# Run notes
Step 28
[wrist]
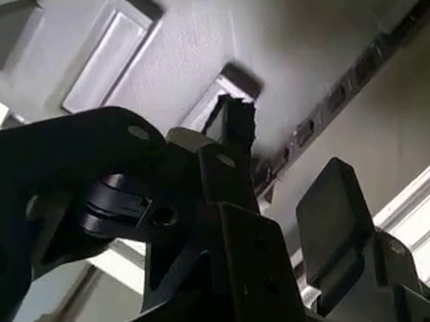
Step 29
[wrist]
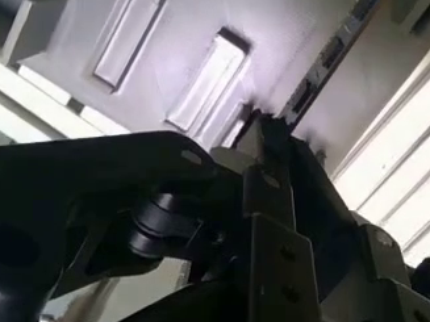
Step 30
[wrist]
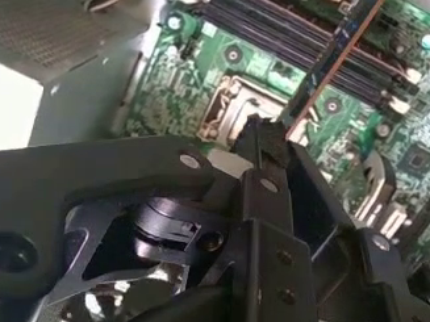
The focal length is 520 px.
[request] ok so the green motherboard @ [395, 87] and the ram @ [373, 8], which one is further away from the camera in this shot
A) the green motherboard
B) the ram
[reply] A)
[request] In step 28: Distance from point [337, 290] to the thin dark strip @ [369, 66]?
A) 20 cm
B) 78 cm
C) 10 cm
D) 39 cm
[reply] C)
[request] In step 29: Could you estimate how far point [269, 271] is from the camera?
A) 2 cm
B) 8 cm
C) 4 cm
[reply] B)
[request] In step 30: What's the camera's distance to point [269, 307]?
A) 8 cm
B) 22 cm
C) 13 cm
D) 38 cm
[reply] A)
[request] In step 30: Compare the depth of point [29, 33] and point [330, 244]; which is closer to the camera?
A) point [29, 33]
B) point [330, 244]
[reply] B)
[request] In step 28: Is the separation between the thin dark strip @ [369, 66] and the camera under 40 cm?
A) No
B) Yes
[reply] B)
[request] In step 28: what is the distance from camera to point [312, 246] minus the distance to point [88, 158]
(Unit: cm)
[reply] 4 cm
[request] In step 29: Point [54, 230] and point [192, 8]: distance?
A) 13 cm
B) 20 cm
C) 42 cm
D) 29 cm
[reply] B)
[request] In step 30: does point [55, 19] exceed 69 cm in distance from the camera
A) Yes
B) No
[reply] B)
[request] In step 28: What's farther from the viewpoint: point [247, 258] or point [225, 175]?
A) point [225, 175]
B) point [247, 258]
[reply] A)
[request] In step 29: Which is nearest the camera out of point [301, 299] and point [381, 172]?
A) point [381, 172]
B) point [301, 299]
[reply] B)
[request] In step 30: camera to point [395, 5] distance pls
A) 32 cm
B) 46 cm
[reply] A)
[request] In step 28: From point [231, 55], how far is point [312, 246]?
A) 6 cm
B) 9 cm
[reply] B)
